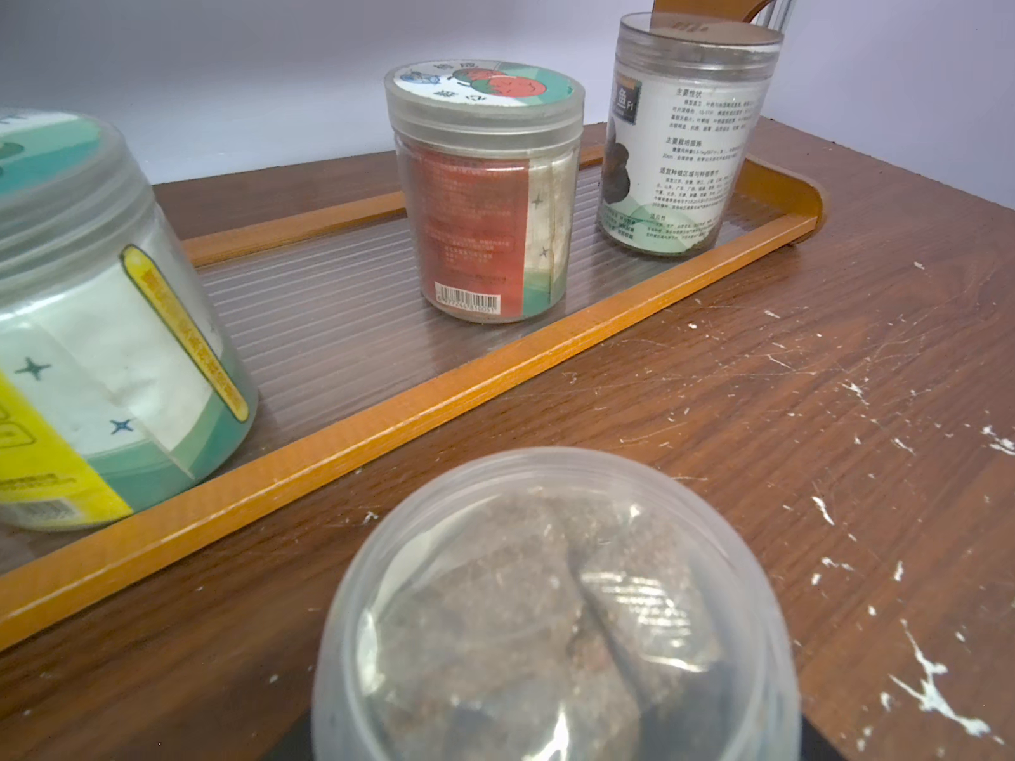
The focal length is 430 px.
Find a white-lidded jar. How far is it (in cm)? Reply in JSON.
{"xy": [693, 65], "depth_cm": 20.7}
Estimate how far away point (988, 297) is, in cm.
30.5
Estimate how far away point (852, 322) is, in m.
0.271
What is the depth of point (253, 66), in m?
0.348
